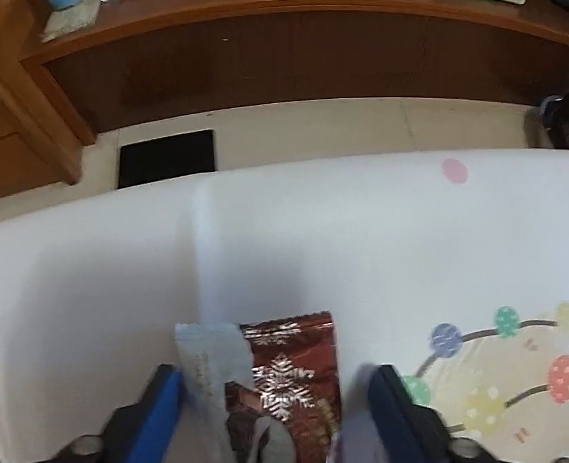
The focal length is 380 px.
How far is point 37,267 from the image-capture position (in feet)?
0.418

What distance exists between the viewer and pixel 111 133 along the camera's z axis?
93.6cm

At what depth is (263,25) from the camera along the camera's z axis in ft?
2.253

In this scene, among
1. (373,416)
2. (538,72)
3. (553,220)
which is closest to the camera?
(373,416)

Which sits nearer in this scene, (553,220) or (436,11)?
(553,220)

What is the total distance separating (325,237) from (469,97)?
1.106 meters

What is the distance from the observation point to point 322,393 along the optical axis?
0.108 meters

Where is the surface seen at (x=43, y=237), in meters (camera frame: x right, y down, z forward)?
(-0.098, 0.000, 0.132)

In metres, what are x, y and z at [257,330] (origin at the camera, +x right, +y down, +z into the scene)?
(-0.009, 0.032, 0.120)

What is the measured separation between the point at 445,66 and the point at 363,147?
0.322 m

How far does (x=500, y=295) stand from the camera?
0.127m

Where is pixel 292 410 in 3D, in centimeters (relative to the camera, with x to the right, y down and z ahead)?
(0.3, 5.3, 10.3)

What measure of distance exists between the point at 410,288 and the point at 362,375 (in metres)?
0.035

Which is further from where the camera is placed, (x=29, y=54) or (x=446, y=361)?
(x=29, y=54)

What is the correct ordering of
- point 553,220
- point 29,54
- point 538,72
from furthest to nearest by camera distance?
point 538,72
point 29,54
point 553,220

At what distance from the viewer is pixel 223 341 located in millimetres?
117

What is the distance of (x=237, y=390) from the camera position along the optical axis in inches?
4.20

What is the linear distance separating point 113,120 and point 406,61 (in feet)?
2.484

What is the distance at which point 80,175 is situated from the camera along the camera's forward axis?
89.4cm

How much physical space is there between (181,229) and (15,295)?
0.077 metres

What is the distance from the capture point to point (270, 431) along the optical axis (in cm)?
9.8

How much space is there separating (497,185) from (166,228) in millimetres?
137

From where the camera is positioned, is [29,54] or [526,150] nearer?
[526,150]
